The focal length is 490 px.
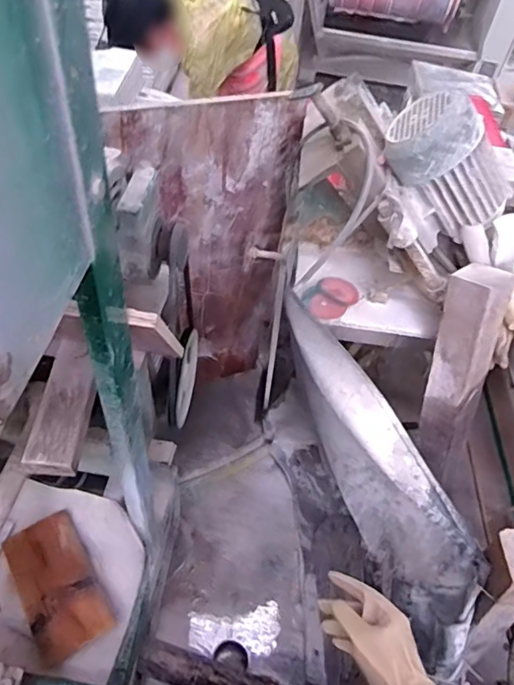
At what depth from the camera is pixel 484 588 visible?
0.720 metres

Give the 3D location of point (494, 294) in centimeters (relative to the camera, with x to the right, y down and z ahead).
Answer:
(39.8, -8.1, 82.7)

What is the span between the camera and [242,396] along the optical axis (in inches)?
64.75

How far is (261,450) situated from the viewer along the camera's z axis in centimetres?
148.7

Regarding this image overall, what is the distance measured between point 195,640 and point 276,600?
8.79 inches

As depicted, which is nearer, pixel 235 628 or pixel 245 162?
pixel 245 162

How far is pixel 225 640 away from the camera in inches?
46.52

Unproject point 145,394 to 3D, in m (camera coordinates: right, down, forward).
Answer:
(-0.202, 0.094, 0.890)

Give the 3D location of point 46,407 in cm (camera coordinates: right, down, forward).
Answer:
(-30.6, 9.5, 71.3)

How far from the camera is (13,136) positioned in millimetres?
267

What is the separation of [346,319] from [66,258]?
0.727 m

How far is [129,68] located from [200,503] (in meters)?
1.200

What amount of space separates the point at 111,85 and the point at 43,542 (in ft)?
3.464

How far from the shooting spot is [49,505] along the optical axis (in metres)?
0.952

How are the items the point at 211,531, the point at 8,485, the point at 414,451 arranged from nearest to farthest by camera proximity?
the point at 8,485
the point at 414,451
the point at 211,531

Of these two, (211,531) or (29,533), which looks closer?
(29,533)

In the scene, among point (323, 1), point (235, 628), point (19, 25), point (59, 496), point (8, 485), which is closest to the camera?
point (19, 25)

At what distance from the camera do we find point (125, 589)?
2.883ft

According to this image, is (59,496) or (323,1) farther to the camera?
(323,1)

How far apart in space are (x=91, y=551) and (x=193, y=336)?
0.451 meters

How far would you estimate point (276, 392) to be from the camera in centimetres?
158.2

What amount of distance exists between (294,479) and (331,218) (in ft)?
2.485

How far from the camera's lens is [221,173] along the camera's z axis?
1079 mm
